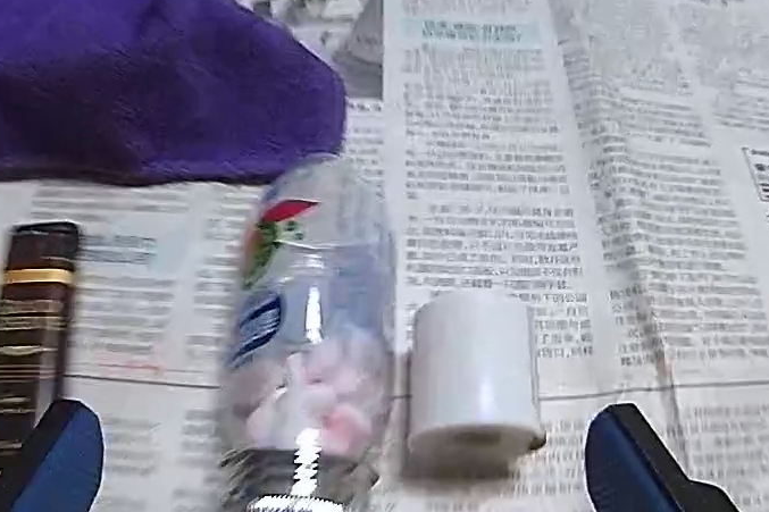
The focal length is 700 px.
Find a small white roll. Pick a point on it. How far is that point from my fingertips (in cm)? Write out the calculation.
Where the fingertips would meet: pixel (349, 418), depth ≈ 12.9 cm
Small white roll: pixel (473, 338), depth ≈ 14.5 cm
Forward = object depth - fingertip depth = 14.5 - 12.9 = 1.6 cm
Right of the fingertips ≈ 2.6 cm
Down from the fingertips ≈ -1.2 cm
Total distance = sqrt(forward^2 + right^2 + down^2) = sqrt(1.6^2 + 2.6^2 + (-1.2)^2) = 3.3 cm
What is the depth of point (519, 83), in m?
0.226
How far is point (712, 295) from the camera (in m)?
0.178
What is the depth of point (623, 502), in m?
0.094
